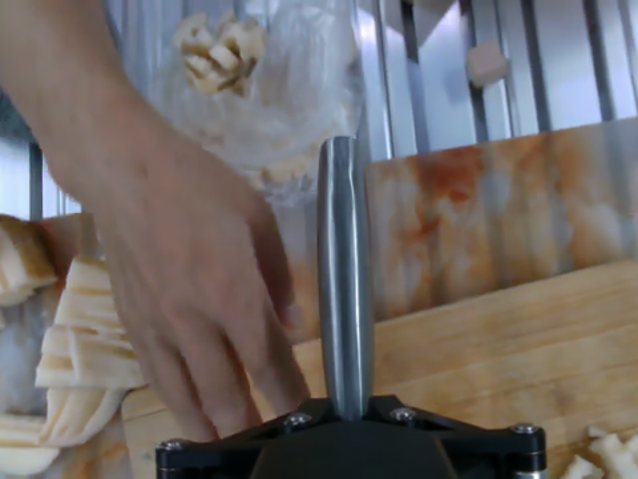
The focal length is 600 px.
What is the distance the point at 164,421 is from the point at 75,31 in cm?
24.2

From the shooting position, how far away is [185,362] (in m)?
0.262

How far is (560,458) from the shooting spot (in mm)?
340

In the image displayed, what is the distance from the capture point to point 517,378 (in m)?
0.352

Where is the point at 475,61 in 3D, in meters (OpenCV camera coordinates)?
(0.102, -0.116, 0.389)

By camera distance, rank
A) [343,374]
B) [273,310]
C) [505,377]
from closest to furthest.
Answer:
[343,374]
[273,310]
[505,377]

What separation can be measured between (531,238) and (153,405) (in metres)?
0.265

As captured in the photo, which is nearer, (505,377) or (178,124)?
(505,377)

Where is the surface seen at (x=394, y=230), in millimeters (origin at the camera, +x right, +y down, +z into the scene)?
(50, -6, 399)

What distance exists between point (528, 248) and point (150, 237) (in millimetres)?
245

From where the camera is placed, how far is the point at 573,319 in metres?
0.351

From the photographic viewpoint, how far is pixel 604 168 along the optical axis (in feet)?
1.243

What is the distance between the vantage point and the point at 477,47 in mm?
389

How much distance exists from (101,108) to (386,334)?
0.692ft

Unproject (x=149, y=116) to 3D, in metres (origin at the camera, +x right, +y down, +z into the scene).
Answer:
(-0.068, -0.050, 0.248)

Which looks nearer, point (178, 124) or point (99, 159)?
point (99, 159)

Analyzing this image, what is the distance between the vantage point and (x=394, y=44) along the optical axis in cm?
42.3

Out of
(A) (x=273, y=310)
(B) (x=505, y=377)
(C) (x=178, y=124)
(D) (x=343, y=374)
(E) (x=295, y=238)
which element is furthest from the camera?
(E) (x=295, y=238)

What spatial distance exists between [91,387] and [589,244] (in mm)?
327

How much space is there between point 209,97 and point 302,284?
133 millimetres

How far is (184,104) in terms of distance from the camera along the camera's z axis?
0.371 meters

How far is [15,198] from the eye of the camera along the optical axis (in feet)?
1.508
